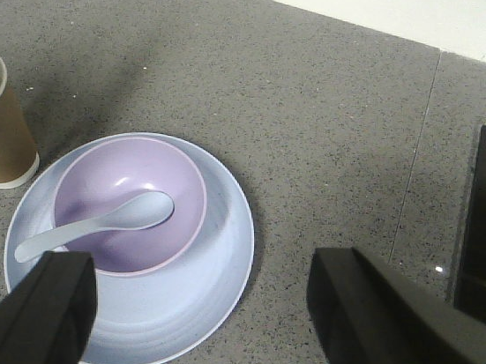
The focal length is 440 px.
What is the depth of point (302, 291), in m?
0.396
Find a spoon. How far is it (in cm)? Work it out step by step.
Position in the image: (152, 208)
Endpoints: (15, 253), (172, 201)
Apparent span = √((172 - 15)² + (253 - 201)²) = 165 px
True span ≈ 14.8 cm
Depth = focal length × true span / apparent span = 440 × 14.8 / 165 = 39.5 cm
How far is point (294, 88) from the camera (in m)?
0.526
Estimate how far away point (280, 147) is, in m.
0.479
